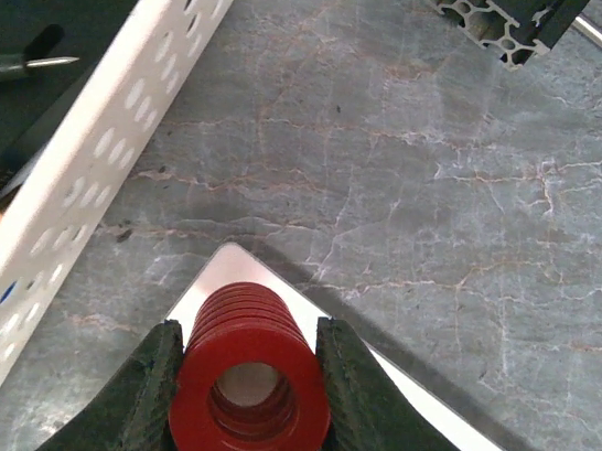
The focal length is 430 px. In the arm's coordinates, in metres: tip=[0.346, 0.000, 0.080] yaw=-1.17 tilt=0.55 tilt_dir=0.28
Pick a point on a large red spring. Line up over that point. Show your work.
Large red spring: pixel (250, 412)
Spot straight below the gripper: (258, 364)
Error right in the picture ~ -0.002 m
Error up in the picture ~ -0.011 m
Picture right, in the arm's axes = (cos(yaw), sin(yaw)) = (cos(-1.17), sin(-1.17)) = (0.390, -0.921)
Picture up, in the arm's axes = (-sin(yaw), cos(yaw)) = (0.921, 0.390)
Move = error right * picture right + error up * picture up = -0.002 * (0.390, -0.921) + (-0.011) * (0.921, 0.390) = (-0.011, -0.002) m
Goal = tip + move = (0.346, 0.000) + (-0.011, -0.002) = (0.335, -0.002) m
Distance to move = sqrt((-0.011)**2 + (-0.002)**2) = 0.011 m
Lined up to begin with (within 0.02 m)? 0.011 < 0.02, so yes
